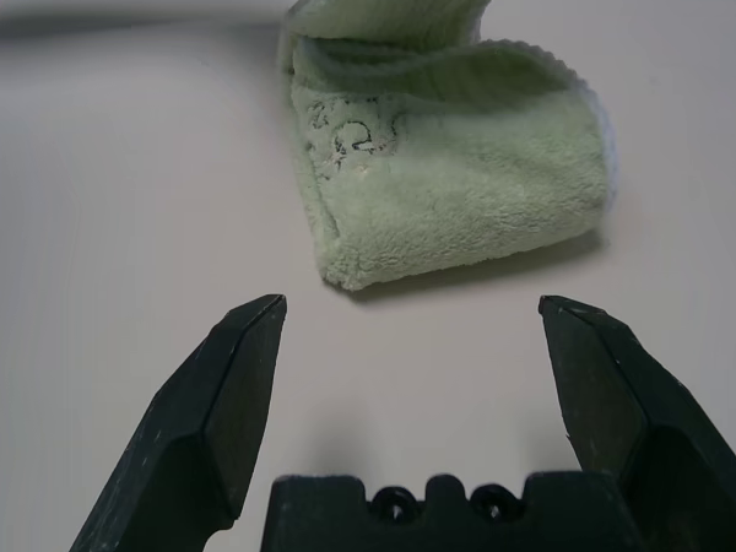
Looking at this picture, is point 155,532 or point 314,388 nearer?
point 155,532

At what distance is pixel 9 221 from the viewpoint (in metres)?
0.219

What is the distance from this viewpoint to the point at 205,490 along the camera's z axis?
0.267 feet

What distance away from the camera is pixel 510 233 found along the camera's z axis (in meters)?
0.201

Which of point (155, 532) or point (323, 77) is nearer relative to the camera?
point (155, 532)

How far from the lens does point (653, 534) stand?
0.264 feet

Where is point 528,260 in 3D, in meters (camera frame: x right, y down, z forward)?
(0.079, -0.007, 0.239)

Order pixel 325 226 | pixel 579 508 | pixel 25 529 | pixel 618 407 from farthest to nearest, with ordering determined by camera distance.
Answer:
pixel 325 226, pixel 25 529, pixel 618 407, pixel 579 508

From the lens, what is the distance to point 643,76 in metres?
0.362

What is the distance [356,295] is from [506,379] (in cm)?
7.3

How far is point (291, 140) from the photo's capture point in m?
0.256

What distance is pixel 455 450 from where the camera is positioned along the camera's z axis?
0.183 metres

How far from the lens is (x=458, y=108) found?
21.8 cm

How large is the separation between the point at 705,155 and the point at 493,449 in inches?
10.22

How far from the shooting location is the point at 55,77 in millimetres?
280

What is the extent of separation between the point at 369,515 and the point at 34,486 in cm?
15.5

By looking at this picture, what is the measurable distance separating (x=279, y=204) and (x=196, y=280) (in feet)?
0.188

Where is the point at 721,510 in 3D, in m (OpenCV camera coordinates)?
(0.049, 0.033, 0.067)

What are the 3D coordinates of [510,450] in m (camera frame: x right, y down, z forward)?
(0.055, 0.067, 0.186)

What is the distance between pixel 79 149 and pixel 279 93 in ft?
0.380

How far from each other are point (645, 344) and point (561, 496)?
18.7 centimetres

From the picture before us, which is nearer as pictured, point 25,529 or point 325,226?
point 25,529

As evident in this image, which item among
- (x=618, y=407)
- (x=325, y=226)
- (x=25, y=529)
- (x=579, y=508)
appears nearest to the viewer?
(x=579, y=508)
